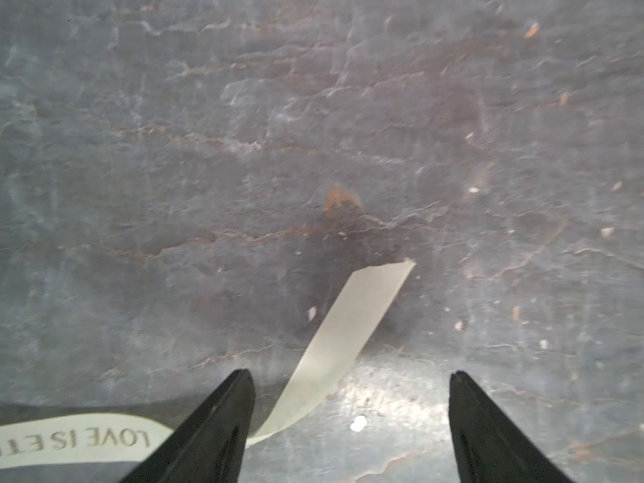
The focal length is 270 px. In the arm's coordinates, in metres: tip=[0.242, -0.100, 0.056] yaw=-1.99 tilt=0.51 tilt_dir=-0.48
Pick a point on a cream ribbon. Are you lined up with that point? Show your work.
Cream ribbon: pixel (93, 436)
Going straight down, the gripper lands at: (343, 339)
Error right in the image ≈ -0.129 m
Error up in the image ≈ -0.047 m
Image right, in the arm's axes = (cos(yaw), sin(yaw)) = (cos(-1.99), sin(-1.99)) = (-0.407, -0.913)
Image up, in the arm's axes = (-sin(yaw), cos(yaw)) = (0.913, -0.407)
Move = error right · image right + error up · image up = -0.129 · (-0.407, -0.913) + (-0.047) · (0.913, -0.407) = (0.010, 0.137) m
Target = tip + move = (0.242, -0.100) + (0.010, 0.137) = (0.252, 0.037) m
Distance to move = √(0.010² + 0.137²) = 0.137 m
Lined up (within 0.02 m)? 0.137 ≥ 0.02, so no
